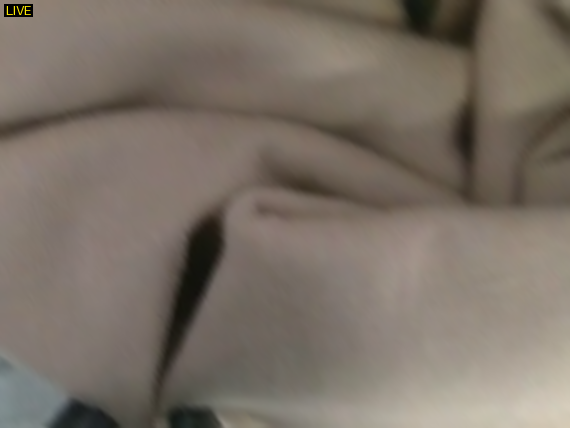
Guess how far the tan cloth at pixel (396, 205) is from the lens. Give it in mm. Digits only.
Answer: 132
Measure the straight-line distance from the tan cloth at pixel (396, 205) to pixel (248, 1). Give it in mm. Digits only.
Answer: 39
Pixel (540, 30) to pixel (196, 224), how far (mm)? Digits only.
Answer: 54
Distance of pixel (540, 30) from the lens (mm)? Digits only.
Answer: 123
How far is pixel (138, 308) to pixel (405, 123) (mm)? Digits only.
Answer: 48
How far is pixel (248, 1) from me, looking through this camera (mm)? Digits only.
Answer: 114
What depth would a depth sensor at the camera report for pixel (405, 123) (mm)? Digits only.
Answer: 130
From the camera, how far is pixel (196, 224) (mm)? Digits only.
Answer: 120
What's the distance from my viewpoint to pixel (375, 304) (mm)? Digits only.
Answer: 120
